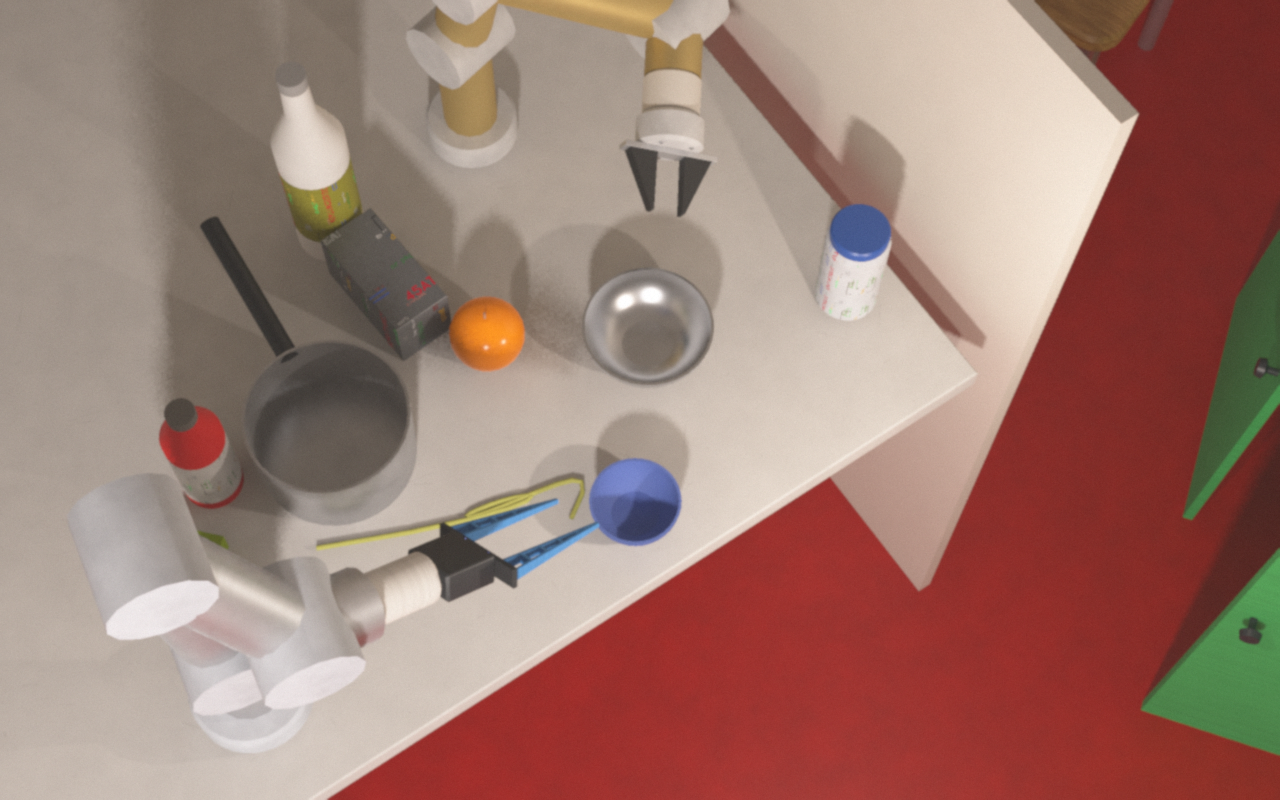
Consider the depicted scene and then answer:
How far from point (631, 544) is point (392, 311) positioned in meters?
0.353

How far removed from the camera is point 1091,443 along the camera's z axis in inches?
112.09

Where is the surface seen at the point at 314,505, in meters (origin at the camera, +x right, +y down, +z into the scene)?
(-0.327, 0.106, 1.909)

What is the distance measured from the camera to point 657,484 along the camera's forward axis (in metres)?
1.969

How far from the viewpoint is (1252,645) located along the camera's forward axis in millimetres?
2348

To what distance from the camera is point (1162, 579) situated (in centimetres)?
275.7

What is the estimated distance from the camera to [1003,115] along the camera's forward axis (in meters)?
1.812

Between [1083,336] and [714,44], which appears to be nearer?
[714,44]

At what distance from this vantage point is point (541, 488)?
197.7 centimetres

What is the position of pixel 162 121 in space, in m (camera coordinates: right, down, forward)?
(-0.545, -0.318, 2.170)

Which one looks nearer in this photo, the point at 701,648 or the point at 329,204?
the point at 329,204

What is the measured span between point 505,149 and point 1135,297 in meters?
1.235

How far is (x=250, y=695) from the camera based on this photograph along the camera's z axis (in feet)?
5.695

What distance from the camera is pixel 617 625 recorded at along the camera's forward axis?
2718 millimetres

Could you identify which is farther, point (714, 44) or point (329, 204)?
point (714, 44)

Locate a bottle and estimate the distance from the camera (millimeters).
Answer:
[312,162], 1920 millimeters

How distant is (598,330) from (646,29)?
0.322m

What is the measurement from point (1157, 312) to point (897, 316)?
1014mm

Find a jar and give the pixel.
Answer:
(853, 262)
